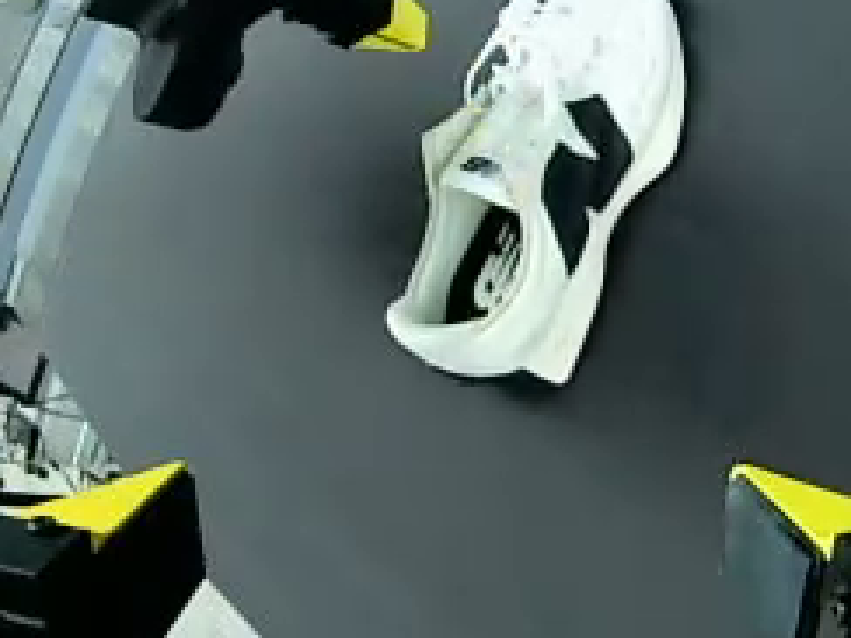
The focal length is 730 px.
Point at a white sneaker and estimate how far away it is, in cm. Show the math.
Pixel: (563, 130)
Opposite edges: (446, 121), (626, 207)
Span in the image = √((626 − 446)² + (207 − 121)²) = 199 px
True span ≈ 12.0 cm
Depth = focal length × true span / span in the image = 730 × 12.0 / 199 = 44.0 cm
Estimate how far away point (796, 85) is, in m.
0.413
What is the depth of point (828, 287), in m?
0.374
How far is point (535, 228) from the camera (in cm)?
39.9
